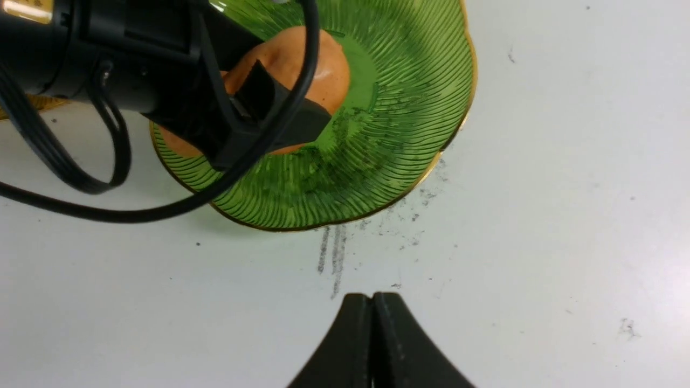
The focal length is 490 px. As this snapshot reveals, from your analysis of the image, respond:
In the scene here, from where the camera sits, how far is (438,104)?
0.374 metres

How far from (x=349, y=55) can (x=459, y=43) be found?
0.305ft

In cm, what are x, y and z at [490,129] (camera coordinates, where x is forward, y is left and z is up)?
(38.1, -10.5, 5.8)

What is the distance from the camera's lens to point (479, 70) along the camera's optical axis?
39.2 cm

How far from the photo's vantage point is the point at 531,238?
0.361 metres

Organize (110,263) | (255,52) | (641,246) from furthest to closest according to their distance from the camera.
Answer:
(110,263) > (641,246) > (255,52)

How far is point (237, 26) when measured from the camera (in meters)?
0.303

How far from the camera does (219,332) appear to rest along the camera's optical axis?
373mm

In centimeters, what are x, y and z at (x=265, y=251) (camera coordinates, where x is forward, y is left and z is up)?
(38.2, 7.0, -3.8)

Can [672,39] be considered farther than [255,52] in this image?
Yes

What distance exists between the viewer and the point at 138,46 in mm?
208

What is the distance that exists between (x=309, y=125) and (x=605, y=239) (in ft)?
0.754

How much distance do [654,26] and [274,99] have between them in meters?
0.323

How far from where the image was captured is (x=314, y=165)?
1.277 feet

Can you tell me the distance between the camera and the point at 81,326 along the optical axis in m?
0.387

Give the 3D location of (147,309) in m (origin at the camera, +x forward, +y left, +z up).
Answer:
(0.384, 0.163, -0.083)

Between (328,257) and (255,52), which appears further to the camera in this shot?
(328,257)

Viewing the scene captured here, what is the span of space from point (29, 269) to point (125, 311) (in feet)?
0.307

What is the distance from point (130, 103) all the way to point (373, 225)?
0.201 meters

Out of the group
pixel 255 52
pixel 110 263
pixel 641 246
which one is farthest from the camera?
pixel 110 263

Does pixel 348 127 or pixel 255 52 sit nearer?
pixel 255 52

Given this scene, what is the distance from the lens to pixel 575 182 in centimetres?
36.5

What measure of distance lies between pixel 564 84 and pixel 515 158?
71mm
